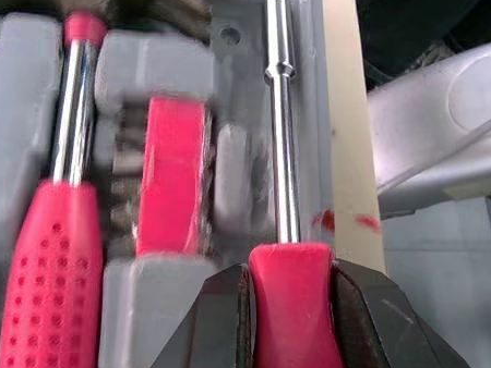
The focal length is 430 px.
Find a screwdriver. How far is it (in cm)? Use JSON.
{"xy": [47, 351], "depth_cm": 9.5}
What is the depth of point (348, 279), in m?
0.082
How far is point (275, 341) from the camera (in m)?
0.080
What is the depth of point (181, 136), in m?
0.118
